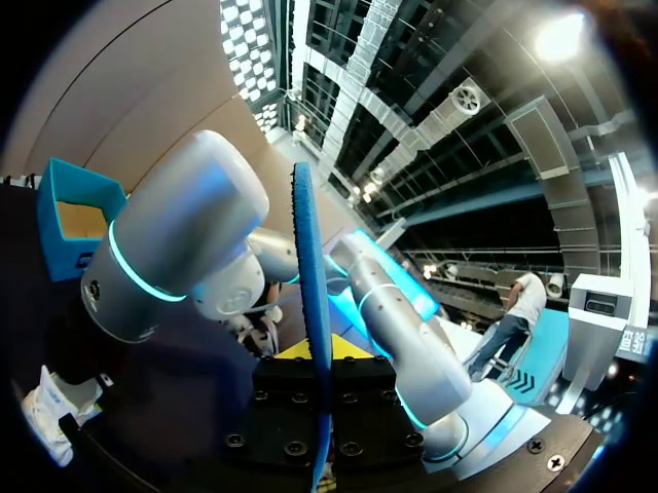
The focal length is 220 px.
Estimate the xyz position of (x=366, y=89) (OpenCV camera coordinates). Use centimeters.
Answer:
(83.6, -344.1, 363.6)

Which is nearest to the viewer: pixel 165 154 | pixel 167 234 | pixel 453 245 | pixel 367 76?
pixel 167 234

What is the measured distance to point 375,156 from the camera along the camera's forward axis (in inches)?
244.85

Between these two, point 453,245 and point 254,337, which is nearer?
point 254,337

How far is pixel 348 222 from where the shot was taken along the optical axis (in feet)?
7.688

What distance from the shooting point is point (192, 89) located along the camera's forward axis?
1313 millimetres

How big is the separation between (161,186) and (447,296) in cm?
1004.2

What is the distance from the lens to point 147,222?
4.21 inches

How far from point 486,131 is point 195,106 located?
15.828 ft

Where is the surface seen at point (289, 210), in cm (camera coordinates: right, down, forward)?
(-40.6, -44.7, 228.9)

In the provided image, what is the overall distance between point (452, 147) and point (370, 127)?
244.4 cm

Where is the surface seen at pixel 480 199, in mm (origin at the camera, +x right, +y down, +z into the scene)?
(3477, -1176, 3939)

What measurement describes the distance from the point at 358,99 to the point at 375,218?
5.821m

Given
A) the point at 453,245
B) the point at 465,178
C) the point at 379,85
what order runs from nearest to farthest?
the point at 379,85
the point at 465,178
the point at 453,245

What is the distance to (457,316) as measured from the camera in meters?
7.900

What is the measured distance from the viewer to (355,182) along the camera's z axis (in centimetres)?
846.1

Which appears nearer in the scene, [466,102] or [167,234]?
[167,234]

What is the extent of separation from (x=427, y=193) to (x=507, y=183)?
9.213ft

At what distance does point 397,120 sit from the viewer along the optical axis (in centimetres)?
387.7

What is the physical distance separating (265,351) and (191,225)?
1.472 meters

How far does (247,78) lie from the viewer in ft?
14.252

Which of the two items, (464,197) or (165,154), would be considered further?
(464,197)

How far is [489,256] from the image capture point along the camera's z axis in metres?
5.511
